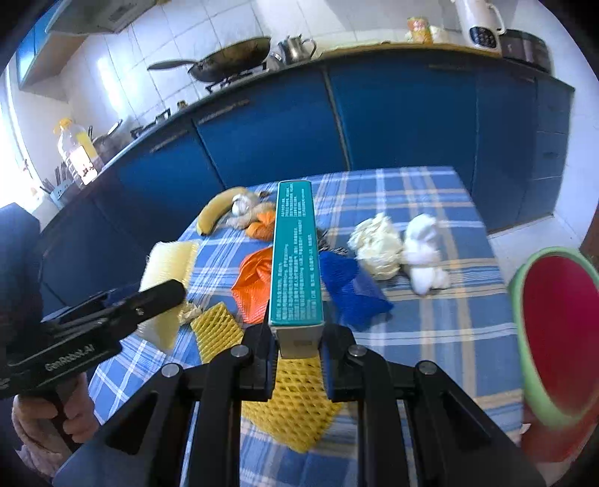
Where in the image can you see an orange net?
(255,277)

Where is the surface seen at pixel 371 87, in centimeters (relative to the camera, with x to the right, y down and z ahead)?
(19.0, -41.7, 46.6)

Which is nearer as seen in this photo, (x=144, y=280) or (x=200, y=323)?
(x=144, y=280)

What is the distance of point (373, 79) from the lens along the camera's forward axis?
451 mm

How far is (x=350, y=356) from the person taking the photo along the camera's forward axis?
0.07 metres

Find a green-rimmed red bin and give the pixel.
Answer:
[554,330]

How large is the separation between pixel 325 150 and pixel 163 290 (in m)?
0.58

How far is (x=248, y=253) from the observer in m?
0.34

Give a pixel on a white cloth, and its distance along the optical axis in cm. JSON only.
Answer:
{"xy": [423, 247], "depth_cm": 19.9}

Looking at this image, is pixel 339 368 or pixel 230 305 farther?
pixel 230 305

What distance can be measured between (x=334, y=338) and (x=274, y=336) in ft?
0.08

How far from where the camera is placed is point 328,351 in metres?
0.08

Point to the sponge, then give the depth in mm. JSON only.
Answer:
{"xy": [169, 262], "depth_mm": 161}

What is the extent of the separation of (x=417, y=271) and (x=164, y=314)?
221 millimetres

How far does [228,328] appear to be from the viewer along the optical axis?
9.05 inches

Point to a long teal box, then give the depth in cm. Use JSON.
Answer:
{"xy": [296, 254], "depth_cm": 9.5}

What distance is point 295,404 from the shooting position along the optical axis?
0.15m

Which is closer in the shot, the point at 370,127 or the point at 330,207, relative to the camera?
the point at 330,207

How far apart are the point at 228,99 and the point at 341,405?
65.9cm

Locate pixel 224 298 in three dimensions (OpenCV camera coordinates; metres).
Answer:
(-0.097, 0.065, 0.286)

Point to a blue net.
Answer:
(348,285)

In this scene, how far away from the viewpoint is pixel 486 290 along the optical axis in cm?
17.6

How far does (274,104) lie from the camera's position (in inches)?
20.07
